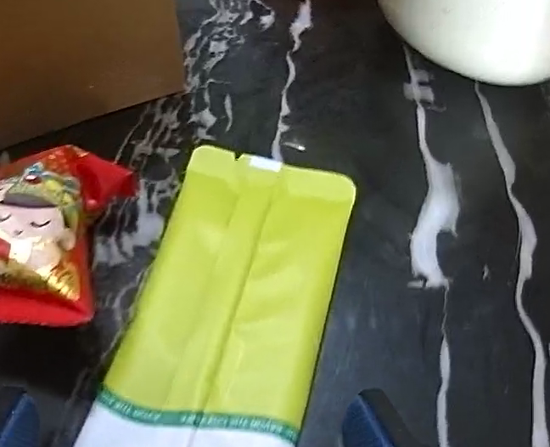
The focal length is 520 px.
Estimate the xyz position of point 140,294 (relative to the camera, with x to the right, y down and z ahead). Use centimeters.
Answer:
(-3.8, 2.0, 14.2)

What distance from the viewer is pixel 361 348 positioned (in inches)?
5.33

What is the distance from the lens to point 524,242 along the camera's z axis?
0.159 meters

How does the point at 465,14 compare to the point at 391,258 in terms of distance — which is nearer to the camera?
the point at 391,258

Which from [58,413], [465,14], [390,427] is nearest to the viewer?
[390,427]

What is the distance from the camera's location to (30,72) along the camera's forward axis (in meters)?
0.156

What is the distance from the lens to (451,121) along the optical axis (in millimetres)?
192

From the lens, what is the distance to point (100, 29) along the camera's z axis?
0.516ft

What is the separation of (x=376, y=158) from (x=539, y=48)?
0.086m

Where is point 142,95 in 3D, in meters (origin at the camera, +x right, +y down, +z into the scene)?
(-0.049, -0.048, 0.187)

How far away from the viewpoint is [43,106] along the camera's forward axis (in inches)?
6.68

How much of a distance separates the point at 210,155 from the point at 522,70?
13.2 cm

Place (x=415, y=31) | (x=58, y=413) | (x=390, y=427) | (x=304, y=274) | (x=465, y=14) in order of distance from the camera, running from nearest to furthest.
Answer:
(x=390, y=427) < (x=58, y=413) < (x=304, y=274) < (x=465, y=14) < (x=415, y=31)

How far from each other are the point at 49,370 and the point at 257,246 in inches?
2.62

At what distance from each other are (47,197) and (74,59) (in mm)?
66

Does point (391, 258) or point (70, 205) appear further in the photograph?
point (391, 258)

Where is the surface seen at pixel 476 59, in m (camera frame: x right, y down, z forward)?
(0.082, -0.066, 0.193)

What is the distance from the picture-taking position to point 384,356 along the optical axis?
13.4 centimetres

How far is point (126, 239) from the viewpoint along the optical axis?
15.4 cm

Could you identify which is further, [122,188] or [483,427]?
[122,188]

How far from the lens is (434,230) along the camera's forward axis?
16.0cm

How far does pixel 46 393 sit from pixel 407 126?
0.496 feet

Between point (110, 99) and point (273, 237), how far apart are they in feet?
0.278
